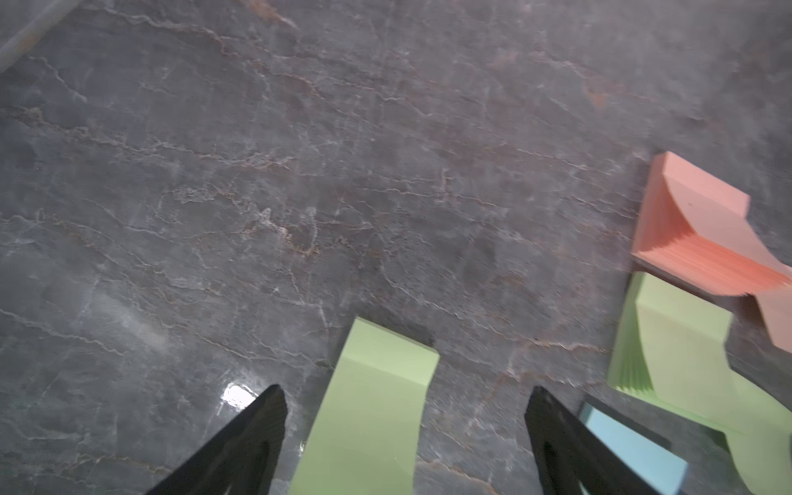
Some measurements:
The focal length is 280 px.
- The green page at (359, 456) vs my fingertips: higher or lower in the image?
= lower
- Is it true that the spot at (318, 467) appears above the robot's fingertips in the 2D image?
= no
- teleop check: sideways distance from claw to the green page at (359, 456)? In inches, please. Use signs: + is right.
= -0.8
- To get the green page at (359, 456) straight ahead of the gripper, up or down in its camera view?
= down
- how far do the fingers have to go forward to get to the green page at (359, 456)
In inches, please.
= 0.3
